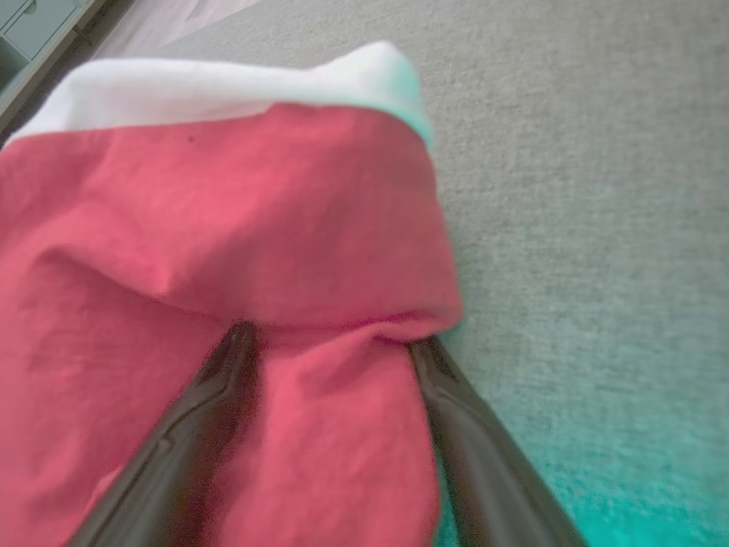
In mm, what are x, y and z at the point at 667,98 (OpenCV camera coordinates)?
(75, -43, 101)

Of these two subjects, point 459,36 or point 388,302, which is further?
point 459,36

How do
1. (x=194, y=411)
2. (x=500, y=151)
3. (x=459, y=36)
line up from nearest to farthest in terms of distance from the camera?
(x=194, y=411) → (x=500, y=151) → (x=459, y=36)

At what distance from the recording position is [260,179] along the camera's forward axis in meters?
0.08

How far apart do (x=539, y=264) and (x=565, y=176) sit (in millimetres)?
26

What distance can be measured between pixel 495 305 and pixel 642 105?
6.5cm

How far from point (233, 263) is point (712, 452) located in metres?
0.09

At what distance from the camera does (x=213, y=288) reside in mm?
79

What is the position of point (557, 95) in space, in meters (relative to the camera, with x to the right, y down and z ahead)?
(0.054, -0.050, 0.114)

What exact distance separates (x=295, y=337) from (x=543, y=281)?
5.8cm

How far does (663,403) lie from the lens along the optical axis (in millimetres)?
71

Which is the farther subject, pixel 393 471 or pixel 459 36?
pixel 459 36

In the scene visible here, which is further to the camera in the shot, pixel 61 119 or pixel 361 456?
pixel 61 119

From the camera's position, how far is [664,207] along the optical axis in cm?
8.8

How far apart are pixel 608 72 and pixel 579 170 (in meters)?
0.04

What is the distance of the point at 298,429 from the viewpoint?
71 mm

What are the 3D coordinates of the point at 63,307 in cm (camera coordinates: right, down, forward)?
(-7.0, 0.8, 7.9)

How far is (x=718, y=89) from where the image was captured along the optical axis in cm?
9.8

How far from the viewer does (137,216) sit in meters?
0.08

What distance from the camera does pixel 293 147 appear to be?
0.08 metres

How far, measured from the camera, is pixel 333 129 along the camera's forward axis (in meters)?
0.08

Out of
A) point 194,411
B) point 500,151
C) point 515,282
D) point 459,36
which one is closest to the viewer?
point 194,411

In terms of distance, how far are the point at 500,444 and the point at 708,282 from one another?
0.05 m
